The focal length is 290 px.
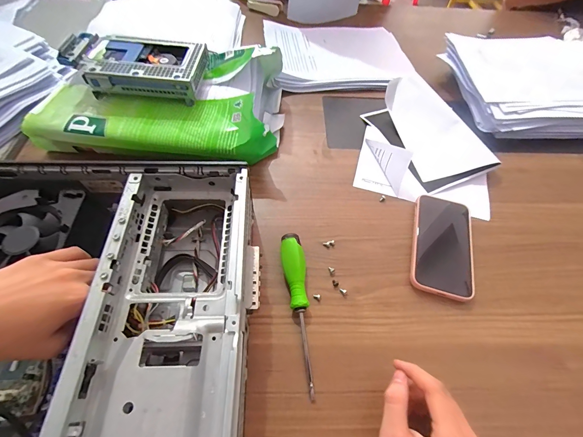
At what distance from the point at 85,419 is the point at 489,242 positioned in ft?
1.650

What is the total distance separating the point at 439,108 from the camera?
1.677 feet

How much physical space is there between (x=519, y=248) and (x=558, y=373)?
160 millimetres

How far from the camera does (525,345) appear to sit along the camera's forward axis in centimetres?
33.7

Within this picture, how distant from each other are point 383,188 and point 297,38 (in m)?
0.439

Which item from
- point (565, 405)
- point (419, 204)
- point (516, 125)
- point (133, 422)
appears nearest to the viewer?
point (133, 422)

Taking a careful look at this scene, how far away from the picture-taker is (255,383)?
0.308 m

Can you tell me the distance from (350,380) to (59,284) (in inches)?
11.99

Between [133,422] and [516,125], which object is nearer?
[133,422]

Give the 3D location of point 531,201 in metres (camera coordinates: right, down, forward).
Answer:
(0.386, -0.028, 0.461)

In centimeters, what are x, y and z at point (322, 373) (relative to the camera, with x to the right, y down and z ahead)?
(3.4, 17.0, 31.4)

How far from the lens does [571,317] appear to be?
361 millimetres

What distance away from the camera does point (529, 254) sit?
405mm

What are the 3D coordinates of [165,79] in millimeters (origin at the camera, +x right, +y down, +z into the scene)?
(-187, -207, 424)

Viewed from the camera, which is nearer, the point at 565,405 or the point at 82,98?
the point at 565,405

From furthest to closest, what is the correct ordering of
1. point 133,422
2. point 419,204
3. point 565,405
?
point 419,204 → point 565,405 → point 133,422

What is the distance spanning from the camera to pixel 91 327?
0.247 metres

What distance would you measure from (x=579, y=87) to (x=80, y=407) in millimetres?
956

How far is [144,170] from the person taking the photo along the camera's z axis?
1.102ft

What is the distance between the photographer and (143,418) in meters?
0.231

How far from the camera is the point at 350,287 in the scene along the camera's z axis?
1.204ft

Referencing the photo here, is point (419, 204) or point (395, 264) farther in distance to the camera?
point (419, 204)

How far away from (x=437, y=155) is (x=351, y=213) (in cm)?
19.1
